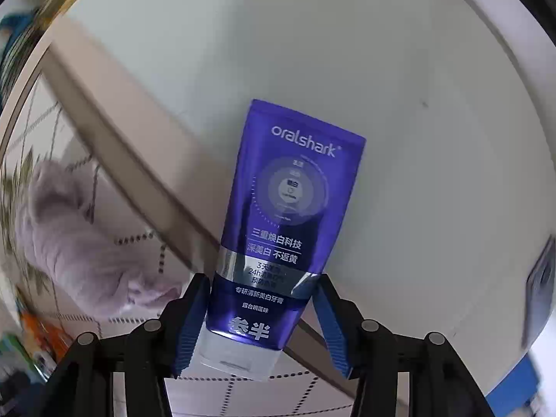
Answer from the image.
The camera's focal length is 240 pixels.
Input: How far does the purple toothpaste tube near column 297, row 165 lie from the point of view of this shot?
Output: 0.084 m
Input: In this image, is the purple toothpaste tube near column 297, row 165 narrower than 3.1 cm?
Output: nope
